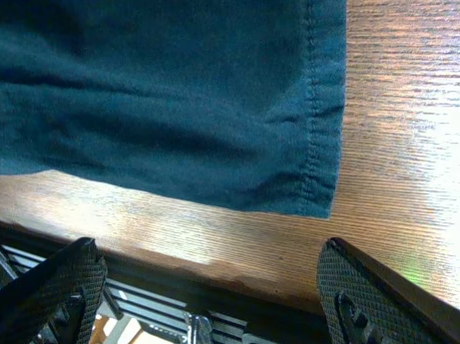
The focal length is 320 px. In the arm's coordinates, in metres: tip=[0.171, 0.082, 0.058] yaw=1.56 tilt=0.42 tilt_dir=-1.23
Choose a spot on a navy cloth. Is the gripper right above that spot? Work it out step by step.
Navy cloth: pixel (167, 98)
Spot straight below the gripper: (270, 175)
Offset right in the picture: about -0.050 m
Offset up in the picture: about 0.031 m
Picture right, in the arm's axes = (cos(yaw), sin(yaw)) = (cos(1.56), sin(1.56)) = (0.011, 1.000)
Picture up, in the arm's axes = (-sin(yaw), cos(yaw)) = (-1.000, 0.011)
Move = offset right * picture right + offset up * picture up = -0.050 * (0.011, 1.000) + 0.031 * (-1.000, 0.011) = (-0.032, -0.050) m
New position = tip + move = (0.171, 0.082) + (-0.032, -0.050) = (0.139, 0.032) m
Length of the move = sqrt((-0.032)^2 + (-0.050)^2) = 0.059 m
Lined up (within 0.02 m)? 0.059 >= 0.02, so no
